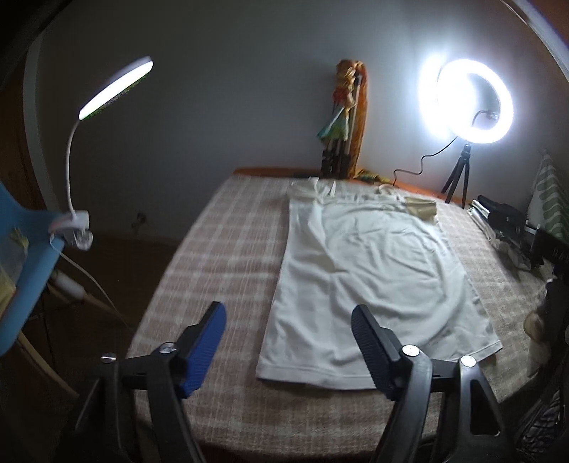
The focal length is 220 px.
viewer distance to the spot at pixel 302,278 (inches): 12
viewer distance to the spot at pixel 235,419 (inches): 6
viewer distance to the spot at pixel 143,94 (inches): 18
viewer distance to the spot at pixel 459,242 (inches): 15
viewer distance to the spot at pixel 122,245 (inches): 32
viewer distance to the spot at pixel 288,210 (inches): 17
